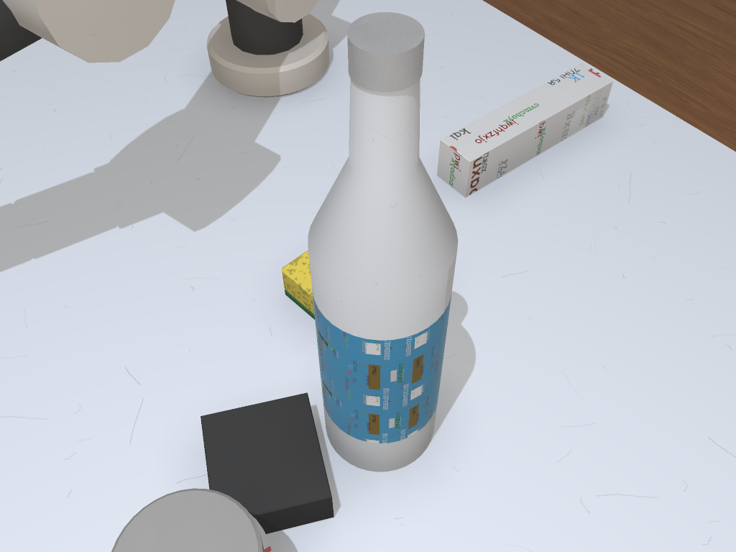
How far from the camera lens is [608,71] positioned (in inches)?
95.26

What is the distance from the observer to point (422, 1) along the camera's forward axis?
0.881 m

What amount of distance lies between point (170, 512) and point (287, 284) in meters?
0.233

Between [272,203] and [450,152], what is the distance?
0.164 m

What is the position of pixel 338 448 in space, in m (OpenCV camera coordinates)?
(-0.019, 0.115, 0.487)

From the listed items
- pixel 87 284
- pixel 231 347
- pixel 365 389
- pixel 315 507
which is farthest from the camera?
pixel 87 284

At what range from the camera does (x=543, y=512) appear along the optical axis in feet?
1.538

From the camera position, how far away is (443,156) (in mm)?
653

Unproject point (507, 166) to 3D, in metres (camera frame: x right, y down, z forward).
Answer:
(0.128, -0.100, 0.671)

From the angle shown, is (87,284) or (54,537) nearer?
(54,537)

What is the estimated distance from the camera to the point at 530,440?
502mm

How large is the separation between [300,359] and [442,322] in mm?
184

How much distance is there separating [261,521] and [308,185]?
1.062 ft

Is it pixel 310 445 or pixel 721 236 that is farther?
pixel 721 236

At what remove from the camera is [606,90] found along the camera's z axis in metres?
0.704

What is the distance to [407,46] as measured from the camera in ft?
0.908

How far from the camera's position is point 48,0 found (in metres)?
0.377

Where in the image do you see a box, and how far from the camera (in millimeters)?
(269, 461), 458 millimeters
